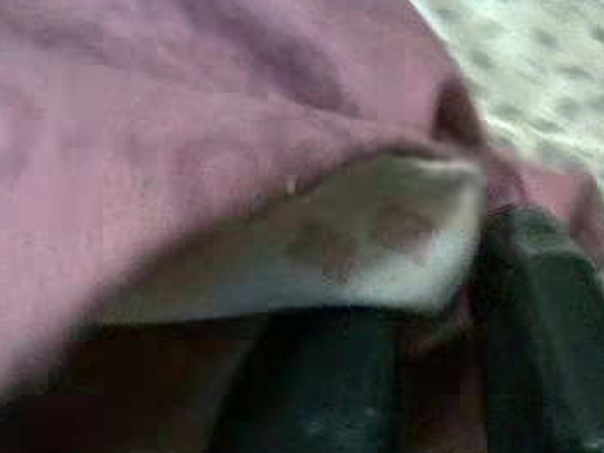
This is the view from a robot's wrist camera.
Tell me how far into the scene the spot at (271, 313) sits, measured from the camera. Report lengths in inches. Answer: 2.7 inches.
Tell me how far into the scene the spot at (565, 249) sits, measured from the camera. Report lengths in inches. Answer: 2.9 inches.
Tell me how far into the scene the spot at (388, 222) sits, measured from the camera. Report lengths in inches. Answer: 2.9 inches.
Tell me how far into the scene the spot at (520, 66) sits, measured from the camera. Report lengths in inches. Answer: 9.0 inches.
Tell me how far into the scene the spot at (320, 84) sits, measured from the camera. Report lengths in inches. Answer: 3.7 inches.
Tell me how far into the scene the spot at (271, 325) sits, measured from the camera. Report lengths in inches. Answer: 2.7 inches.
